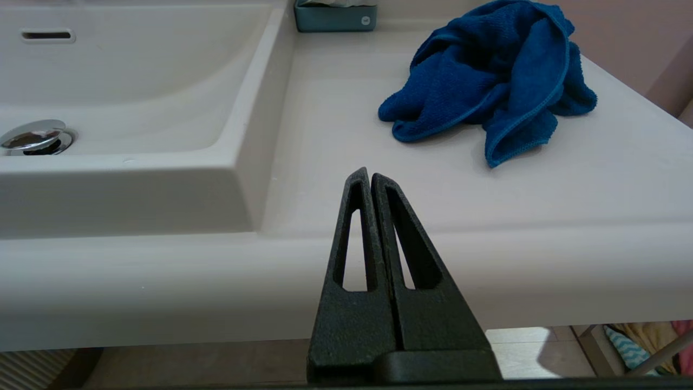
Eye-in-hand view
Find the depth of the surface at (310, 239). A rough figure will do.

0.22 meters.

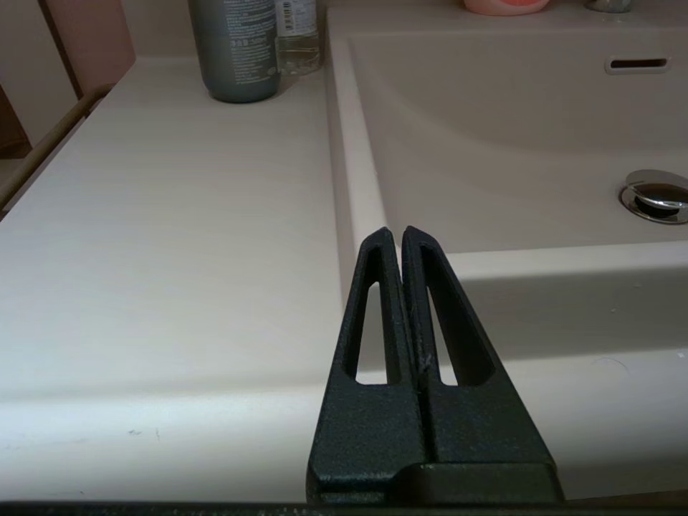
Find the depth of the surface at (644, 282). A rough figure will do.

0.18 meters.

